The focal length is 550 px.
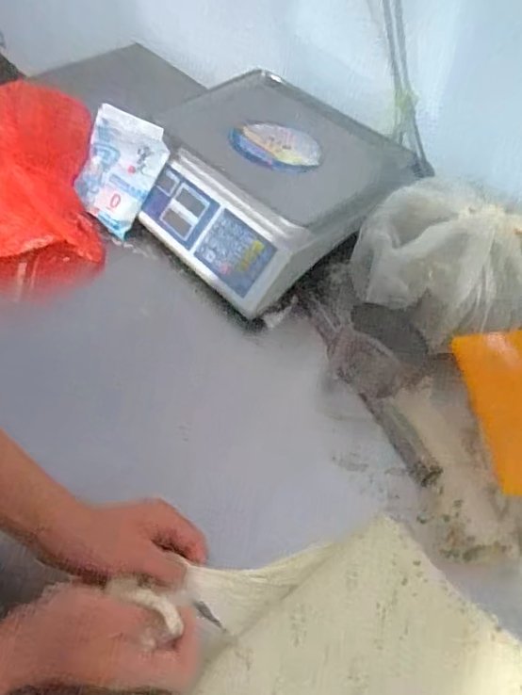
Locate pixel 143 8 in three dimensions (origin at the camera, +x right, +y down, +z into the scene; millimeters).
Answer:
(-206, -595, 964)

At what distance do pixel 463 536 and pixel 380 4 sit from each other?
65.4 centimetres

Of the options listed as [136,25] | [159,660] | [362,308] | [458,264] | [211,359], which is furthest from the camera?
[136,25]

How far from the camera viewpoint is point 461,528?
558mm

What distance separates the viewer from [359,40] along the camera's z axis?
770 millimetres

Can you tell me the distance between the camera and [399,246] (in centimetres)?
61.9

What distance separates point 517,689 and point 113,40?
3.803ft

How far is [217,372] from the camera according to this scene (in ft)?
2.343

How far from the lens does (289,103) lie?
84.1 cm

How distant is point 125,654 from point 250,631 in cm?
10.2

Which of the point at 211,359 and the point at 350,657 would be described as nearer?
the point at 350,657

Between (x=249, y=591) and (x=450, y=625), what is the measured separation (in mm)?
173

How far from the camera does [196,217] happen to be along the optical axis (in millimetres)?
770

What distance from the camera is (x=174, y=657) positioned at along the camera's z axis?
1.387ft

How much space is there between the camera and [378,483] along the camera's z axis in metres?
0.589

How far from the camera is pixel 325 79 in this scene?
2.783ft

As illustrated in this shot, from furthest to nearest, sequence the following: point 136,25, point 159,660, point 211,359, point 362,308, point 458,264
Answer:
point 136,25, point 211,359, point 362,308, point 458,264, point 159,660

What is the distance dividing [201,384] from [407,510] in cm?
29.9

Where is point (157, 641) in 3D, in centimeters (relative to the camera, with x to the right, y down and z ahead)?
(-7.9, 22.5, 42.1)

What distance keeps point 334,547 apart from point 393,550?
54mm

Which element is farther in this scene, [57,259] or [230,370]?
[57,259]

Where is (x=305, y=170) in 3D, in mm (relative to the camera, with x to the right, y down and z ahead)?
(61, -239, 745)

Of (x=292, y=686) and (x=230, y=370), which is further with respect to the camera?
(x=230, y=370)
